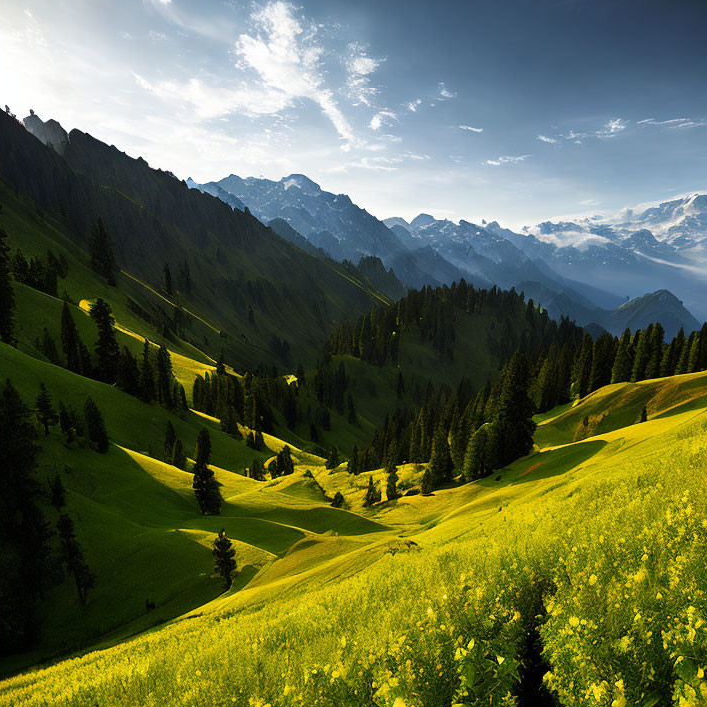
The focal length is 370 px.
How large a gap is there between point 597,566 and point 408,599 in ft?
16.8

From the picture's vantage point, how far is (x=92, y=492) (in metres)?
56.1

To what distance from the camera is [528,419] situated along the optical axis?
70.9 meters

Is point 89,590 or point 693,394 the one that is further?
point 693,394

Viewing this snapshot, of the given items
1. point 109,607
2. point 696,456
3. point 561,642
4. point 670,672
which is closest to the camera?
point 670,672

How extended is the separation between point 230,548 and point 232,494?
125ft

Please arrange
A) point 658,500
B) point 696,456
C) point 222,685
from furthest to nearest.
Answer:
point 696,456 → point 658,500 → point 222,685

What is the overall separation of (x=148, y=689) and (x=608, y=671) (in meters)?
11.6

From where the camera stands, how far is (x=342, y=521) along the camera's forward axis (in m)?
58.2

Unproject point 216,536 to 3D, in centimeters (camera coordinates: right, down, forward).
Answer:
(-1891, 2551, 5070)

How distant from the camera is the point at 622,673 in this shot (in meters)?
5.72

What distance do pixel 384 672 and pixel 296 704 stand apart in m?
1.70

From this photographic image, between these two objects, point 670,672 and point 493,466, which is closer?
point 670,672

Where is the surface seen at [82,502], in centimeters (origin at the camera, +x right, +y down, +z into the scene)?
(-3668, 2041, 4993)

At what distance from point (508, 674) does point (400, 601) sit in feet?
17.6

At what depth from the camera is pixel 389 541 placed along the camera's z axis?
2700 centimetres

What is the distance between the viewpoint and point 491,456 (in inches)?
2837

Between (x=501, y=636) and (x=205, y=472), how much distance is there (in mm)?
64945

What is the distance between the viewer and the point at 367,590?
44.1ft

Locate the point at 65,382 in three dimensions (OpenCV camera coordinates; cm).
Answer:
(-6143, 657, 7930)

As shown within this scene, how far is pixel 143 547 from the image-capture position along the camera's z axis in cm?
4593

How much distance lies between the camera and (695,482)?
529 inches

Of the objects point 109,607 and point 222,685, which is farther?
point 109,607
